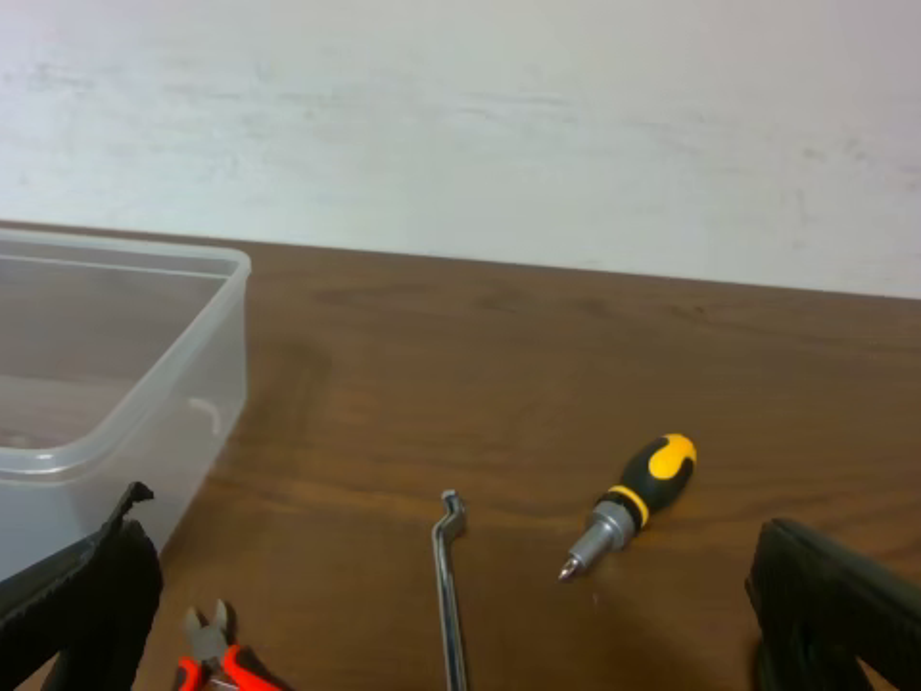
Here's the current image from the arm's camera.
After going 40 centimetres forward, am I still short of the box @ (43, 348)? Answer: no
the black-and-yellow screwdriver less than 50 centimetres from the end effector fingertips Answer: yes
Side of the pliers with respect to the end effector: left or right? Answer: left
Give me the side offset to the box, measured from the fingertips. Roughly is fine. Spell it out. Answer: twenty-four centimetres to the left
